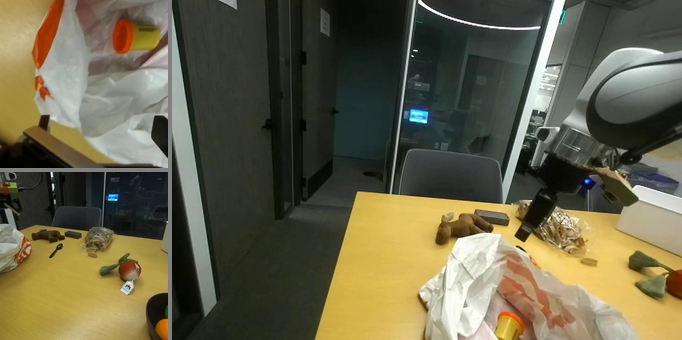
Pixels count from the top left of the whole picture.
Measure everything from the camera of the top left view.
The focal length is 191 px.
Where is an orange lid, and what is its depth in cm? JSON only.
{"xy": [123, 37], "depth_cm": 29.7}
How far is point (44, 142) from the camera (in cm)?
10.5
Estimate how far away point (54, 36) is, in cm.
22.4
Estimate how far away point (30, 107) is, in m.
0.38
